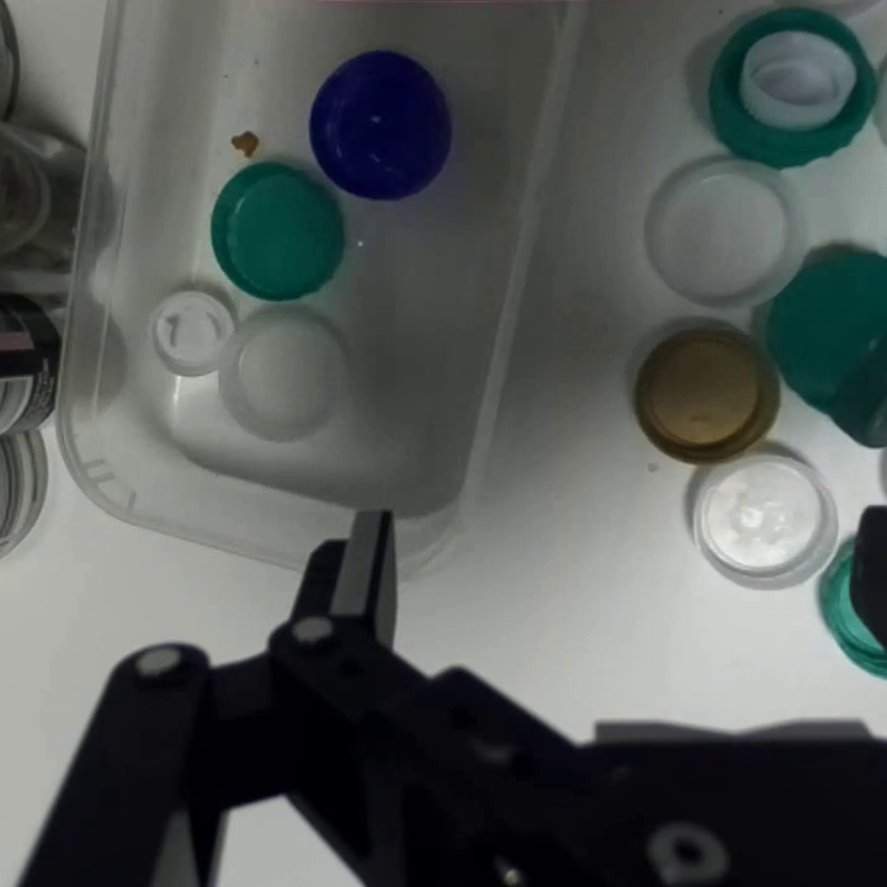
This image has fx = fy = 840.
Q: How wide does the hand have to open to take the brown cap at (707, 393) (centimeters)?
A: About 4.0 cm.
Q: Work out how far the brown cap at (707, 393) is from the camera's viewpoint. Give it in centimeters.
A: Estimated at 24.3 cm.
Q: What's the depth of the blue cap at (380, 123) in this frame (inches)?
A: Depth: 9.6 in.
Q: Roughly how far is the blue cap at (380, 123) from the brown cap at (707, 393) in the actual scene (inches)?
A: Close to 4.8 in.
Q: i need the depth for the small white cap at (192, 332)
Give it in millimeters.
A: Approximately 264 mm.
